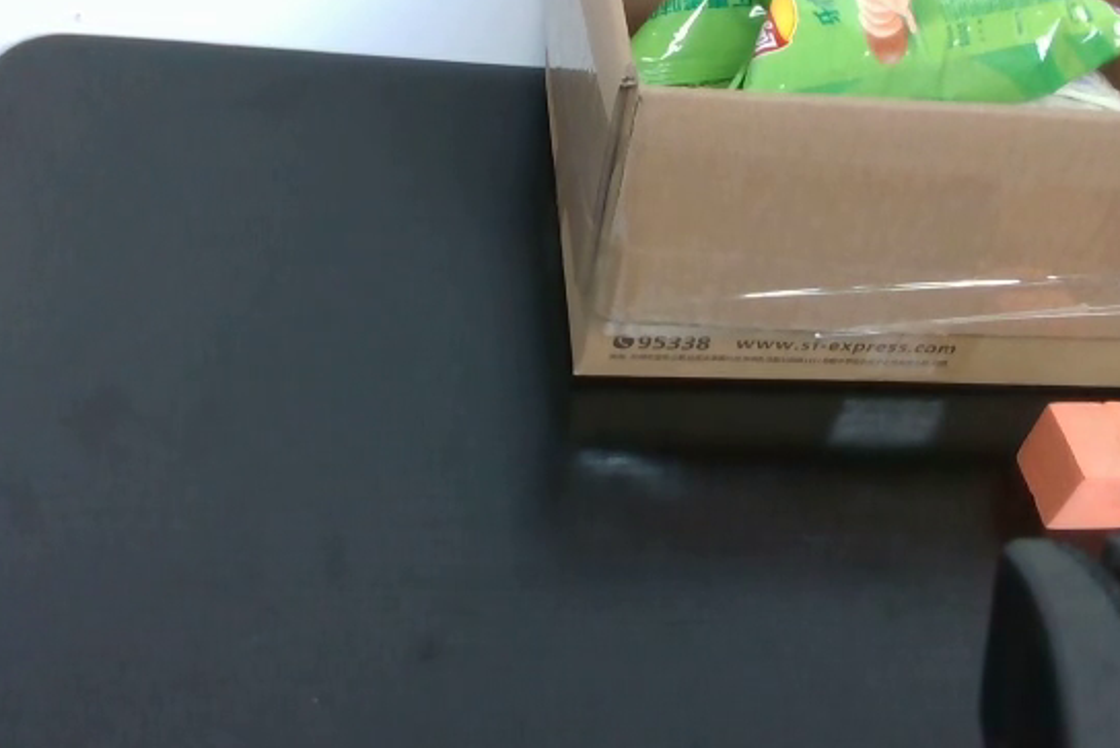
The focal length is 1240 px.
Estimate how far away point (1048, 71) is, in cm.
50.2
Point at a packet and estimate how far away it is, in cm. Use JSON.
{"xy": [865, 19], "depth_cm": 46.3}
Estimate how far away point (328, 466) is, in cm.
47.1
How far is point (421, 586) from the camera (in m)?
0.44
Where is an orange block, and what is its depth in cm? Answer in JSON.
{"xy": [1090, 464], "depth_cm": 49.1}
